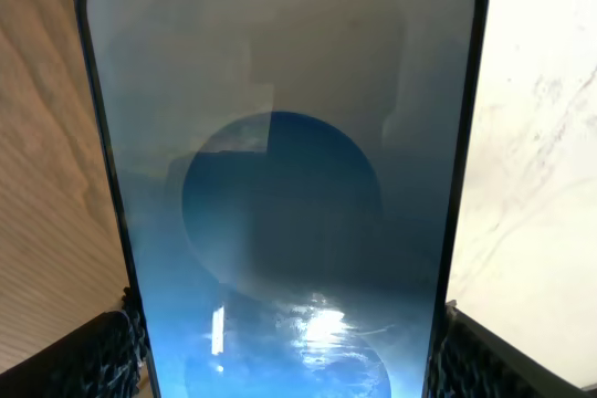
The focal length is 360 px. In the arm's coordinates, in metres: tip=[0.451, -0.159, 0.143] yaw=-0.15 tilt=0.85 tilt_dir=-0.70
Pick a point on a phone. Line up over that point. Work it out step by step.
Phone: at (283, 106)
Spot straight below the gripper: (288, 326)
Gap right in the image ≈ 0.018 m
Gap up in the image ≈ 0.050 m
Image right, in the arm's axes = (cos(yaw), sin(yaw)) = (cos(-0.15), sin(-0.15)) = (0.989, -0.149)
Image up, in the arm's axes = (-sin(yaw), cos(yaw)) = (0.149, 0.989)
Move = gap right × image right + gap up × image up = 0.018 × (0.989, -0.149) + 0.050 × (0.149, 0.989) = (0.025, 0.047) m
New position = tip + move = (0.451, -0.159) + (0.025, 0.047) = (0.476, -0.112) m
Length of the move = √(0.025² + 0.047²) = 0.053 m
Lined up before the move (within 0.02 m)? 0.053 ≥ 0.02, so no
